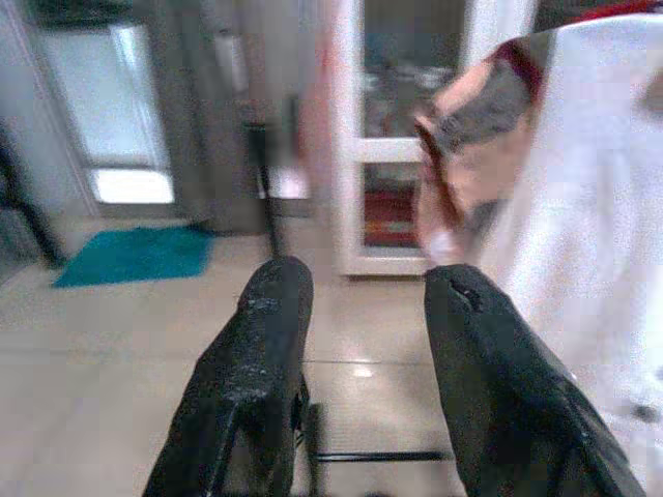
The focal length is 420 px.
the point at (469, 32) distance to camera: 92.0 cm
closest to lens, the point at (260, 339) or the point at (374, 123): the point at (260, 339)
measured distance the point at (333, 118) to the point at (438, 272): 97.6 cm
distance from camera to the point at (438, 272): 9.0 cm
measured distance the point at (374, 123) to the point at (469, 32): 28.6 cm
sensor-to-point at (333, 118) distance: 101.4 cm
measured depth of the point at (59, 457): 89.9 cm
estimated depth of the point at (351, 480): 84.3 cm
